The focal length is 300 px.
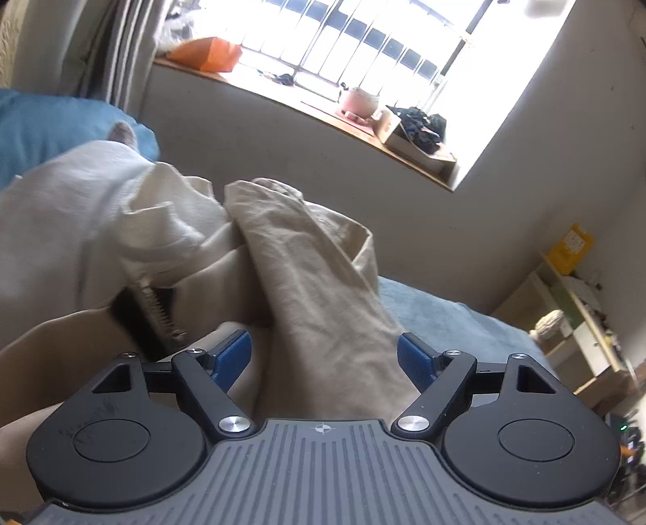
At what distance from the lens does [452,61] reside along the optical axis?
1.334 metres

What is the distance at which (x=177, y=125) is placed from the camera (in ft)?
3.347

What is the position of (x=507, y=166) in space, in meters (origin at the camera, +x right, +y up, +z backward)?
(0.783, 0.452, -1.086)

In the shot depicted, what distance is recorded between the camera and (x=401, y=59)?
135.1cm

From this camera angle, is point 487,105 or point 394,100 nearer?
point 487,105

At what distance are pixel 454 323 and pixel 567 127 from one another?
1117 millimetres

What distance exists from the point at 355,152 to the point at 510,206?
753mm

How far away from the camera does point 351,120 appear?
1.275 m

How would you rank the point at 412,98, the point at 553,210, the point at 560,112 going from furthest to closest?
1. the point at 412,98
2. the point at 553,210
3. the point at 560,112

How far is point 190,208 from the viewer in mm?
203

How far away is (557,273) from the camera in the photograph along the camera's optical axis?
3.862ft

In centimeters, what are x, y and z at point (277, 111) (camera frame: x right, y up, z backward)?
(-17.2, 59.3, -101.6)

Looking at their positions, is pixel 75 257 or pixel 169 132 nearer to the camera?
pixel 75 257

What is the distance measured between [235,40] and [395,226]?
52.51 inches

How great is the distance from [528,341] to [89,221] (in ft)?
3.535

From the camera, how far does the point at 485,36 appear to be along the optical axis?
111.8cm

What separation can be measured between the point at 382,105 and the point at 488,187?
65.1 cm

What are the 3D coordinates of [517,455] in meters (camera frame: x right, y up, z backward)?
(0.041, -0.039, -0.046)

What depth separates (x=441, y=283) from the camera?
1466mm

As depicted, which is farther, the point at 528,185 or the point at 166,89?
the point at 528,185

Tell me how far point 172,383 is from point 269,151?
45.03 inches

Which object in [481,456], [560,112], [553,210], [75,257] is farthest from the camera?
[553,210]

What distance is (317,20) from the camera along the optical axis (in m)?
1.231
